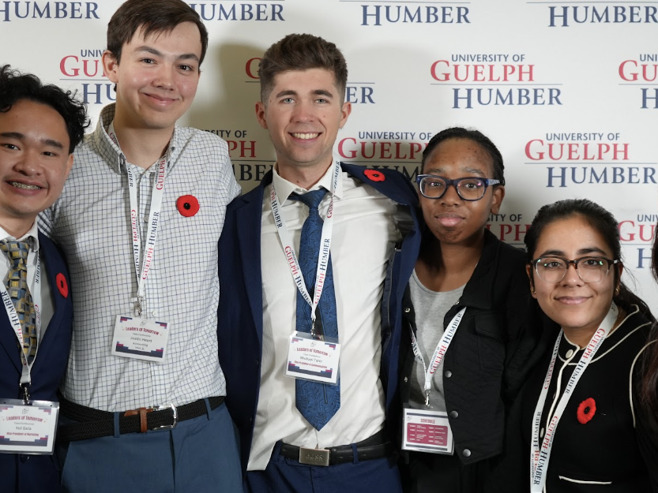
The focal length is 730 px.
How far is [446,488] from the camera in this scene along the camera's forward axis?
2488 millimetres

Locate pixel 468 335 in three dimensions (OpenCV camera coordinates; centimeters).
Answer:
(46, 30, 242)

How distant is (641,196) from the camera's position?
3.16 m

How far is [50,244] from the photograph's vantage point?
90.0 inches

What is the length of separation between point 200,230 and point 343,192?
1.77ft

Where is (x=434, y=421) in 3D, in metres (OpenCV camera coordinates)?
(0.35, 0.59, 2.43)

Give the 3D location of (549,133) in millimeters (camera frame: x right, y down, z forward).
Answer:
(931, -477, 3115)

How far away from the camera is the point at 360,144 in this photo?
311 cm

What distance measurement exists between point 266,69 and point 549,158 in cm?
129

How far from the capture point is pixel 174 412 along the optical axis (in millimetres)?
2278

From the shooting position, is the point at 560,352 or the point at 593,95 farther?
the point at 593,95

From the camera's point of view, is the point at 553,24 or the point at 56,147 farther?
the point at 553,24

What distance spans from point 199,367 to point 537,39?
77.3 inches

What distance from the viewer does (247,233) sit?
8.10 feet

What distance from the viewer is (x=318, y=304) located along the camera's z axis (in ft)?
8.14

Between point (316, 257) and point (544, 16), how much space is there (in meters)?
1.51

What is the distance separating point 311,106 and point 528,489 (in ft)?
4.77

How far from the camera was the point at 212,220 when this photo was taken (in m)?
2.50

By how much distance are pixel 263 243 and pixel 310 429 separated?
658mm

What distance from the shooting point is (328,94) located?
8.39ft

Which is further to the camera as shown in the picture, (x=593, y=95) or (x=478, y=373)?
(x=593, y=95)
